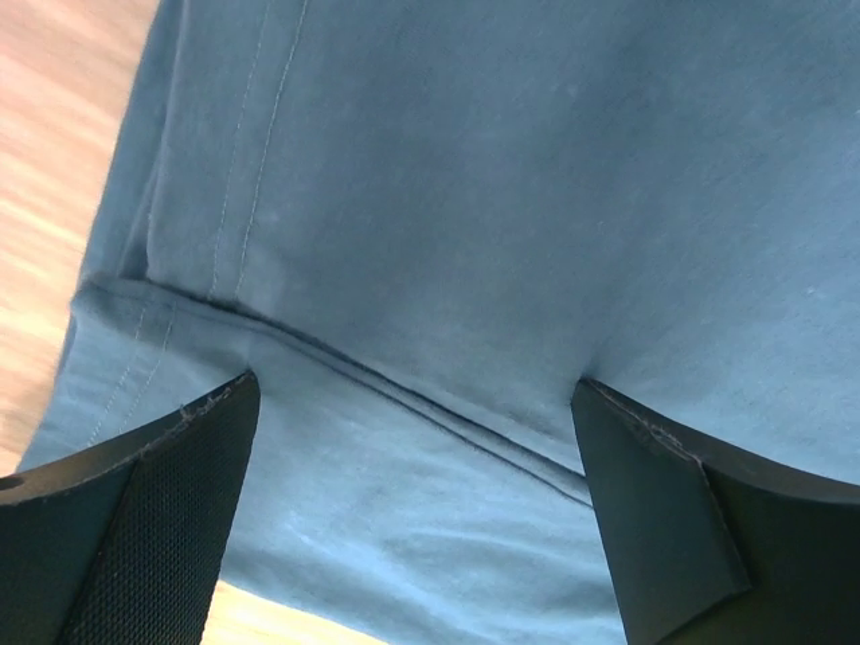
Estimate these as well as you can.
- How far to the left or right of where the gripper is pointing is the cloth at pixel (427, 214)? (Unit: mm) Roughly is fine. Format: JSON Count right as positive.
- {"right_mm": 3}
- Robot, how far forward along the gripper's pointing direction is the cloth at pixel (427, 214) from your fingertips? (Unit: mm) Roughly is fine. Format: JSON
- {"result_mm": 19}
